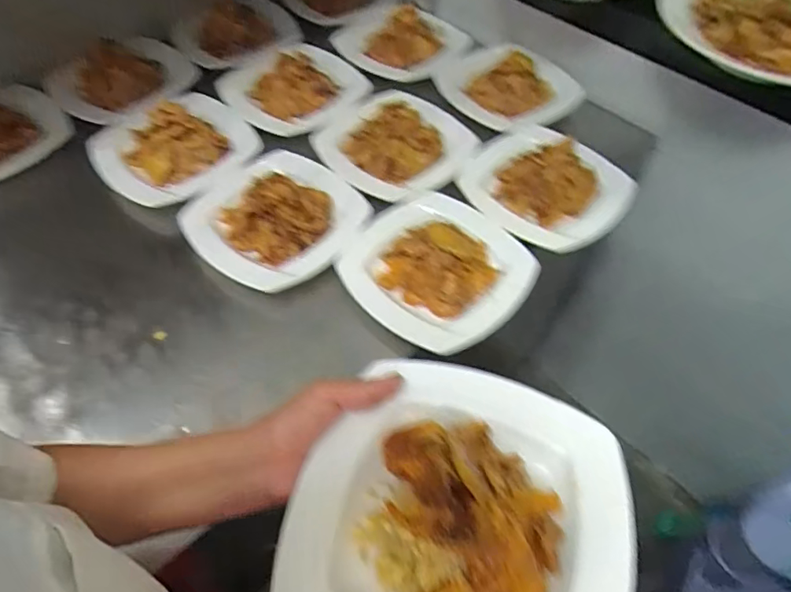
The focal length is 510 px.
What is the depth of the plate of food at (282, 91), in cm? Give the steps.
Edges: (214, 84), (372, 90)
Physical span ~ 23.4 cm
Span in pixels = sqrt((372 - 214)**2 + (90 - 84)**2) = 158 px
Distance from the camera = focal length * physical span / span in pixels = 510 * 23.4 / 158 = 75.5 cm
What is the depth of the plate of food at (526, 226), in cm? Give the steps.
Edges: (484, 146), (611, 231)
Physical span ~ 20.3 cm
Span in pixels = sqrt((611 - 484)**2 + (231 - 146)**2) = 153 px
Distance from the camera = focal length * physical span / span in pixels = 510 * 20.3 / 153 = 67.7 cm
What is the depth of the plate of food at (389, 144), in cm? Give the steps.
Edges: (350, 108), (446, 184)
Physical span ~ 17.5 cm
Span in pixels = sqrt((446 - 350)**2 + (184 - 108)**2) = 122 px
Distance from the camera = focal length * physical span / span in pixels = 510 * 17.5 / 122 = 73.2 cm
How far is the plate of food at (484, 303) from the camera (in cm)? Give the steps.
Edges: (372, 221), (505, 324)
Physical span ~ 20.4 cm
Span in pixels = sqrt((505 - 372)**2 + (324 - 221)**2) = 168 px
Distance from the camera = focal length * physical span / span in pixels = 510 * 20.4 / 168 = 61.9 cm
